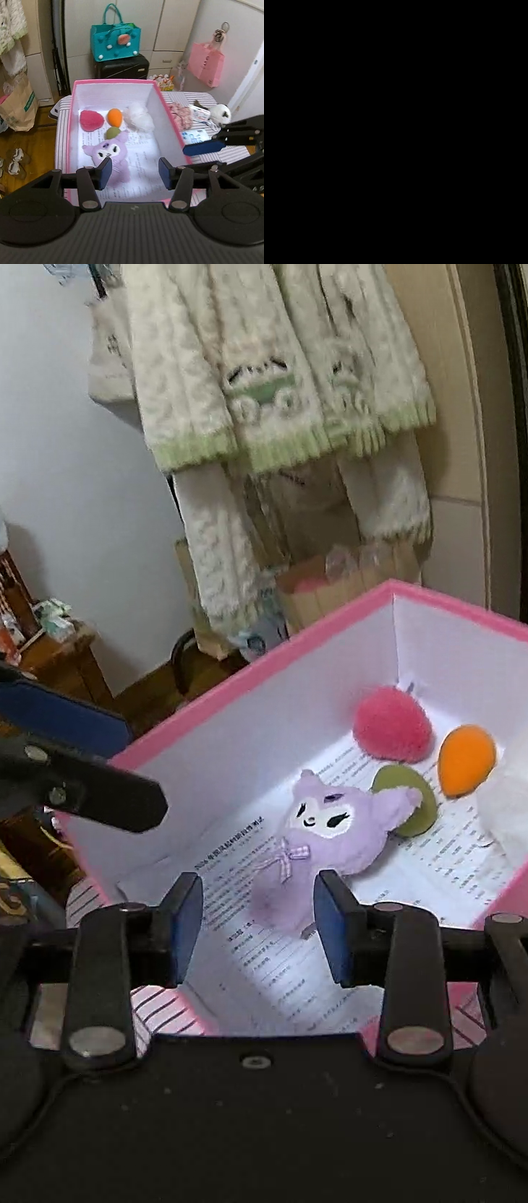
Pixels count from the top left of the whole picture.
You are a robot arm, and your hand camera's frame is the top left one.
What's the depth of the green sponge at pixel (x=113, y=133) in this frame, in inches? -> Approximately 13.2 inches.
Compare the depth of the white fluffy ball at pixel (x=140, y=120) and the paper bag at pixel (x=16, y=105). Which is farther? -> The paper bag.
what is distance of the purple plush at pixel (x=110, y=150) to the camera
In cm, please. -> Approximately 30.7 centimeters.
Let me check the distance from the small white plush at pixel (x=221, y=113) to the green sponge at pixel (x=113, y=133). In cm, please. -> Approximately 34.5 centimeters.
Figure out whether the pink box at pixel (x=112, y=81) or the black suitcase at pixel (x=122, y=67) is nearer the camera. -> The pink box.
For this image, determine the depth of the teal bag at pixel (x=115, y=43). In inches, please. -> Approximately 31.2 inches.
